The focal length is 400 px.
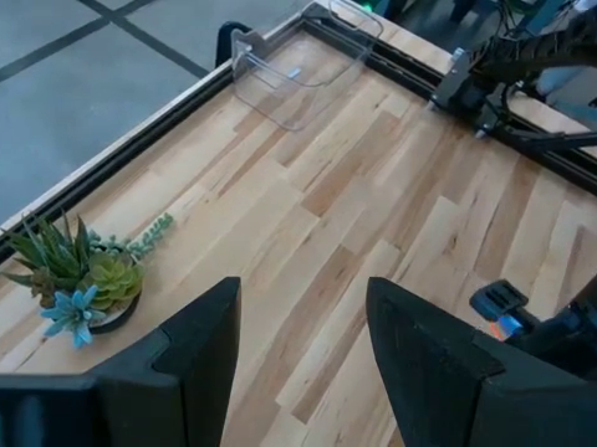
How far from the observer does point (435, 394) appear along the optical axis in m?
0.07

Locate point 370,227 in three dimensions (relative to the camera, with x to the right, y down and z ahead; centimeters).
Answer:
(10.6, 0.7, 61.5)

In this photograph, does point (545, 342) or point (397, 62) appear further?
point (397, 62)

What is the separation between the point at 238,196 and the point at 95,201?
0.650 ft

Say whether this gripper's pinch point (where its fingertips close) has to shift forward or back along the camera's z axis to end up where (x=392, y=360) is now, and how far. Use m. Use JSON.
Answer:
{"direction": "back", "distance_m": 0.018}

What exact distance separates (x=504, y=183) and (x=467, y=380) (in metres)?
0.75

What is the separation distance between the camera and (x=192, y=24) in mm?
2116

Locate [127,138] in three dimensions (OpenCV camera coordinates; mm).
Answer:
(-257, -128, 587)

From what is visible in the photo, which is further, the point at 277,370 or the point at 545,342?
the point at 277,370

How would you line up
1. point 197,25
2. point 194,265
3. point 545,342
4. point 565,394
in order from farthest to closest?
1. point 197,25
2. point 194,265
3. point 545,342
4. point 565,394

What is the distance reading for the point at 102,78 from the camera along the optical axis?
1780 millimetres

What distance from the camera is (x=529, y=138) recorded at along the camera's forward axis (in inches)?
30.10

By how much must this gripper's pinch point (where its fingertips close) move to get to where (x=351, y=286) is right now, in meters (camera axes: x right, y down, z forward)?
(0.068, 0.066, 0.446)

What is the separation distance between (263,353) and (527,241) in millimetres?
470

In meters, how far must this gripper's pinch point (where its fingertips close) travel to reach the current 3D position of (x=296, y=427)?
0.40

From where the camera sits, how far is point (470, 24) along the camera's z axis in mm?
2493

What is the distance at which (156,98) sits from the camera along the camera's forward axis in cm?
178.4

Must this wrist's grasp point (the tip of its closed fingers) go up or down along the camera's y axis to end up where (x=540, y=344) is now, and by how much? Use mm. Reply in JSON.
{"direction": "down", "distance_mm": 87}

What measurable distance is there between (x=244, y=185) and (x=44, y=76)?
1.64 meters

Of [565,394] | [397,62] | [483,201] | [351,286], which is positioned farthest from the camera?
[397,62]

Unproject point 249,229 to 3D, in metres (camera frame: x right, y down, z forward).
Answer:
(-0.070, 0.008, 0.567)

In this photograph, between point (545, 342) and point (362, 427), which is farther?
point (362, 427)

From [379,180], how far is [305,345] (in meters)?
0.30

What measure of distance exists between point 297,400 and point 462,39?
2.50 m

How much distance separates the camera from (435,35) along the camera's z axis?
2.36 metres

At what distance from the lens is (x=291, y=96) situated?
2.294 ft

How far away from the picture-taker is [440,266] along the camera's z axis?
606 millimetres
